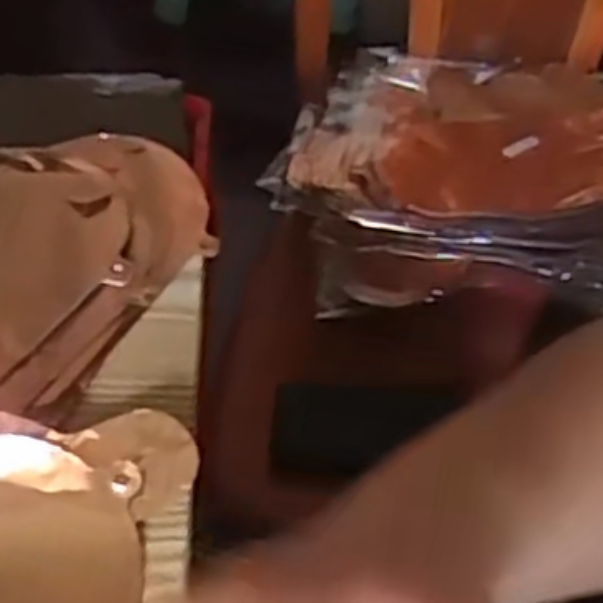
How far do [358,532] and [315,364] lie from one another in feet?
2.171

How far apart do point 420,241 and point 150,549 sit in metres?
0.501

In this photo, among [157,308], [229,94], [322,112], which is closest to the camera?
[157,308]

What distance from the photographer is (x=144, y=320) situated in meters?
0.463

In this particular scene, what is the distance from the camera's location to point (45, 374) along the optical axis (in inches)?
17.26

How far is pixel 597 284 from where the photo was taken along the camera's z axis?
0.831m

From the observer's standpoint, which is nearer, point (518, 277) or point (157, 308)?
point (157, 308)

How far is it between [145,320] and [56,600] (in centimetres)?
13.9

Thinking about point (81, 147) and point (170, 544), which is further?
point (81, 147)

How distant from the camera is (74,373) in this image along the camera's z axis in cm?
44.0

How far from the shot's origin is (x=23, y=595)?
369 millimetres

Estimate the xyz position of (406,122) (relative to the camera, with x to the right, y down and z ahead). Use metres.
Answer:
(0.095, -0.163, 0.947)

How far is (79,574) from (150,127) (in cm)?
67.2

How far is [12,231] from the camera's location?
504mm

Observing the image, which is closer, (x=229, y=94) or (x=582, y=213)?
(x=582, y=213)

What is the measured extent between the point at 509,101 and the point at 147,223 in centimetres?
54.9

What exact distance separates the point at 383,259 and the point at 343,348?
102mm

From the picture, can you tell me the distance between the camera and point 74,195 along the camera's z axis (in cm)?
51.9

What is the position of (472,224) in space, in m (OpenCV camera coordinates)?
(0.138, -0.062, 0.841)

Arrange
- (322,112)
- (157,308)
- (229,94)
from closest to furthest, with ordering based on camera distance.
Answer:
(157,308) < (322,112) < (229,94)

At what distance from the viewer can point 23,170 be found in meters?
0.527

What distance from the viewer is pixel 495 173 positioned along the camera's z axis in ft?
2.917

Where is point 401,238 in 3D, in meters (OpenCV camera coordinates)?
(0.081, -0.052, 0.844)
